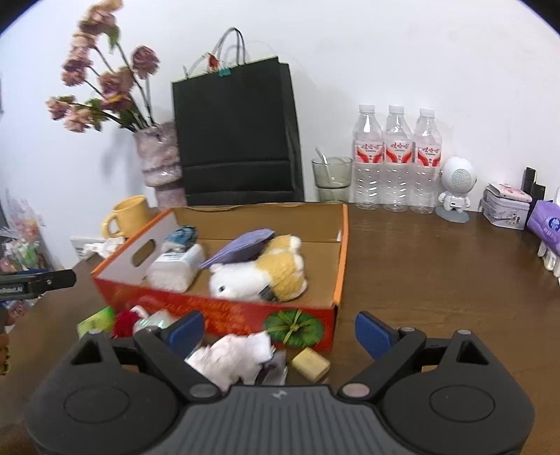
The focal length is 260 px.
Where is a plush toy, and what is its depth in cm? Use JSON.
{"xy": [275, 277], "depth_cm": 30.3}
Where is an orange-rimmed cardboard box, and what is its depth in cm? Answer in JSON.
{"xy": [304, 321], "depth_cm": 23.3}
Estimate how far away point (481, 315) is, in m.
0.258
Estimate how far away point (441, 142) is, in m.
0.426
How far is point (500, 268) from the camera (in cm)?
32.4
